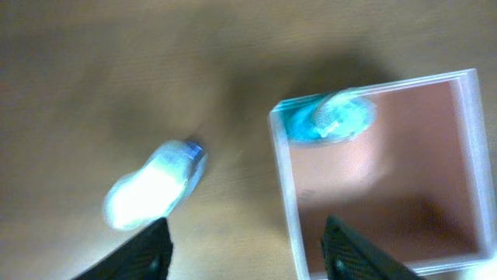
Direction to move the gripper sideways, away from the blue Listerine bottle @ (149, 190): right.
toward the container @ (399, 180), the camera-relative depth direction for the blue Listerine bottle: farther
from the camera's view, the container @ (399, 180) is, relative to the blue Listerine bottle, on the right.
